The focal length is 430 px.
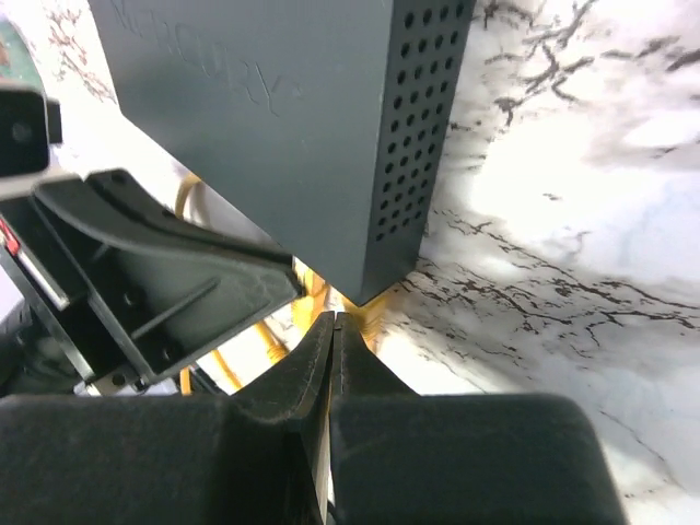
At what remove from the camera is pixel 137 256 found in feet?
0.62

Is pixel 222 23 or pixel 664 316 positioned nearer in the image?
pixel 664 316

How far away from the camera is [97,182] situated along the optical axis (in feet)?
0.66

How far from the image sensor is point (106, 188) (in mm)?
200

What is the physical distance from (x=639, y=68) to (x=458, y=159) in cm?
4.1

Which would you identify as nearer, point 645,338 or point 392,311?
point 645,338

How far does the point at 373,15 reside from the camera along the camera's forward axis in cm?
7.4

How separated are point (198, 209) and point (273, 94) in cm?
16.6

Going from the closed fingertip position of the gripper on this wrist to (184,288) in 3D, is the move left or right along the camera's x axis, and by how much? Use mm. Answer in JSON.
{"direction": "left", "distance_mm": 68}

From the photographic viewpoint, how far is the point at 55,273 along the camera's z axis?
0.593 feet

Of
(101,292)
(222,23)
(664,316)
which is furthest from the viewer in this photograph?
(101,292)

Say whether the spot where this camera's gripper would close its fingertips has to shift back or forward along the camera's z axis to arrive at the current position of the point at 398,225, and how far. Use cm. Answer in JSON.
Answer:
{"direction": "back", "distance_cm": 3.7}

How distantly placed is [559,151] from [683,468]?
79mm

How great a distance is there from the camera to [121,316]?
0.617ft

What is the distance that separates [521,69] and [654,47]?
0.02 m

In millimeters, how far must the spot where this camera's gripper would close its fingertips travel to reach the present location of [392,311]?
22

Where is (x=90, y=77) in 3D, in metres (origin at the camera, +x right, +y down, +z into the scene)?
(-0.182, -0.130, 0.294)

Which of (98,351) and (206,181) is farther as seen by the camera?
(98,351)

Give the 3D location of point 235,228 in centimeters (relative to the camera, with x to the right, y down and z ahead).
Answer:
(-6.2, -1.9, 22.7)

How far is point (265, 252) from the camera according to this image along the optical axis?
18.0cm

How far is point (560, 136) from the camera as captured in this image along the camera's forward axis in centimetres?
8.5

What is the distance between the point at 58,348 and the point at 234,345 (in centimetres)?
14.1

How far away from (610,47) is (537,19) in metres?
0.01

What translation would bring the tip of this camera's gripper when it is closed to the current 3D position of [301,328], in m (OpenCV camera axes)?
(-0.016, 0.008, 0.038)

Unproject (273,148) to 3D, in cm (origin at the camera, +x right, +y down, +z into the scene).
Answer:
(-2.1, -3.2, 11.6)

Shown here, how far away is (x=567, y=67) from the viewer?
0.259ft

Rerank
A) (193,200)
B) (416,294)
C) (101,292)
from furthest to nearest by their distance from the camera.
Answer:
(193,200)
(101,292)
(416,294)
